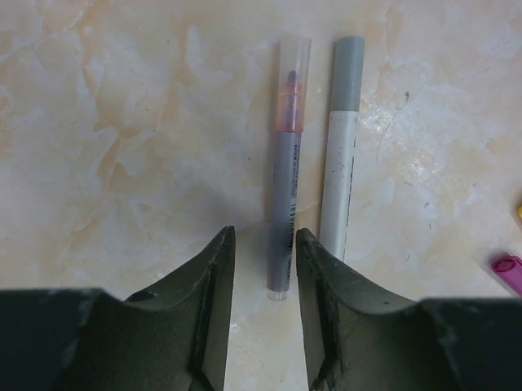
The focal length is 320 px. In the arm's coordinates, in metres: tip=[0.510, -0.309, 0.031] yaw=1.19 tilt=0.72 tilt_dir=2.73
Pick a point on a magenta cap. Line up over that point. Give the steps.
Magenta cap: at (506, 268)
Going straight down, the gripper lands at: (267, 235)
Error right in the image ~ 0.122 m
Error up in the image ~ -0.020 m
Image right, in the arm's axes = (cos(yaw), sin(yaw)) = (cos(1.19), sin(1.19)) = (0.372, 0.928)
Image up, in the arm's axes = (-sin(yaw), cos(yaw)) = (-0.928, 0.372)
Move = error right * image right + error up * image up = 0.122 * (0.372, 0.928) + (-0.020) * (-0.928, 0.372) = (0.064, 0.106) m
Goal = tip + move = (0.510, -0.309) + (0.064, 0.106) = (0.574, -0.203) m
Length of the move = sqrt(0.064**2 + 0.106**2) = 0.124 m
Lined up to begin with (within 0.02 m)? 0.124 >= 0.02, so no
